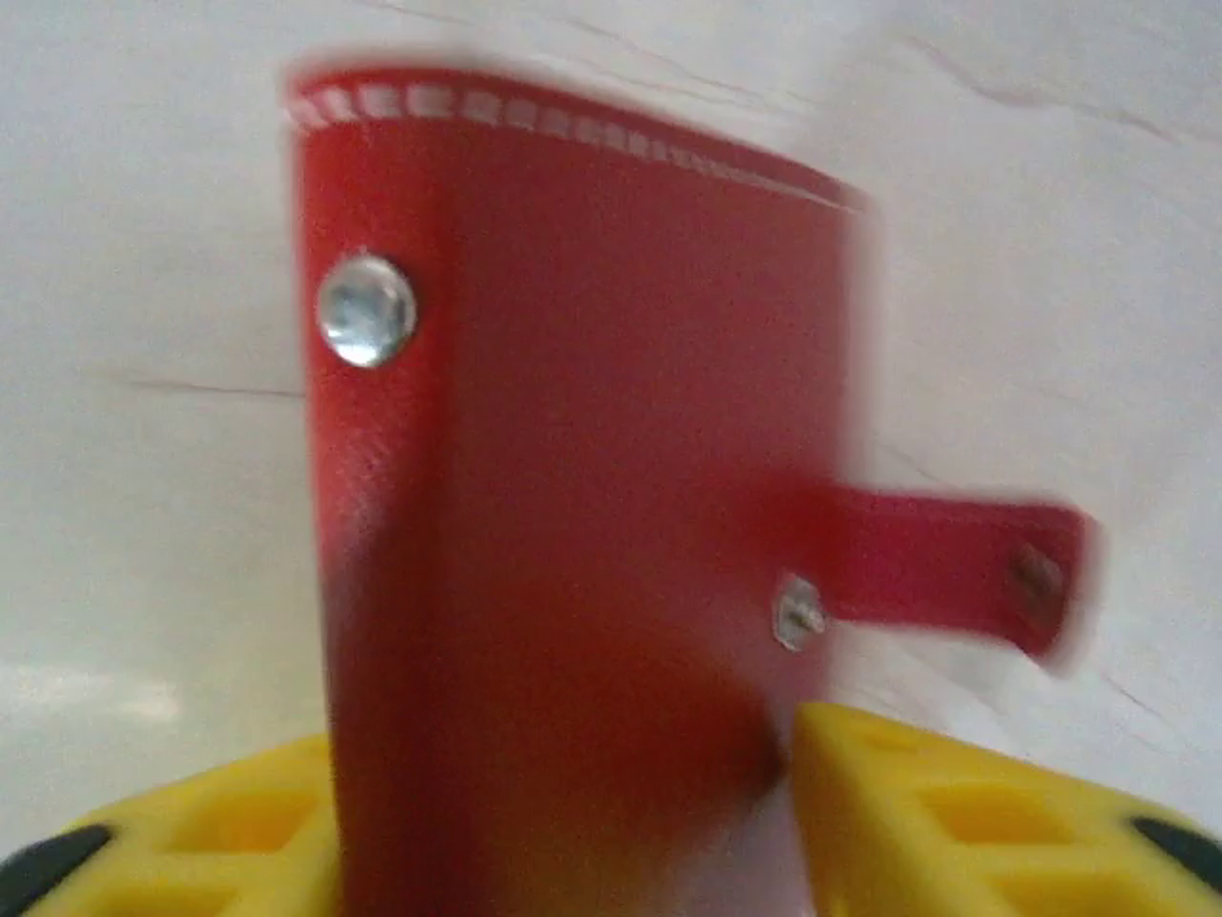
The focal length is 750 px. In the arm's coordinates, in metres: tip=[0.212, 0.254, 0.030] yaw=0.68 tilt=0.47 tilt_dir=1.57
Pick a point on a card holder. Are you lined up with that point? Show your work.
Card holder: at (573, 478)
Where the gripper would land: (614, 744)
Gap right in the image ≈ -0.011 m
Gap up in the image ≈ 0.036 m
Image right, in the arm's axes = (cos(yaw), sin(yaw)) = (cos(0.68), sin(0.68)) = (0.778, 0.629)
Image up, in the arm's axes = (-sin(yaw), cos(yaw)) = (-0.629, 0.778)
Move = gap right * image right + gap up * image up = -0.011 * (0.778, 0.629) + 0.036 * (-0.629, 0.778) = (-0.031, 0.021) m
New position = tip + move = (0.212, 0.254) + (-0.031, 0.021) = (0.181, 0.275) m
Distance to move = sqrt((-0.031)^2 + 0.021^2) = 0.037 m
Lined up (within 0.02 m)? 0.037 >= 0.02, so no
